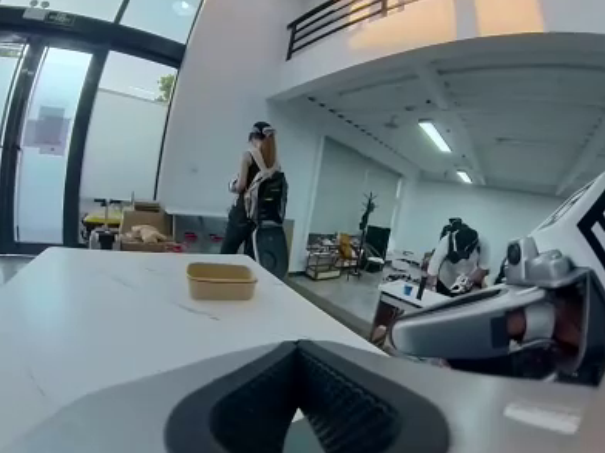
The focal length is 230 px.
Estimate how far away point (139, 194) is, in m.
2.54
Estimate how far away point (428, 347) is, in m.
0.13
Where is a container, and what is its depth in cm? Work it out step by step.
Pixel: (221, 281)
Endpoints: (186, 280), (256, 283)
Apparent size = √((256 − 186)² + (283 − 280)²) = 70 px
True size ≈ 15.5 cm
Depth = focal length × true size ÷ apparent size = 230 × 15.5 ÷ 70 = 50.9 cm
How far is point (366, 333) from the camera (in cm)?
234.7
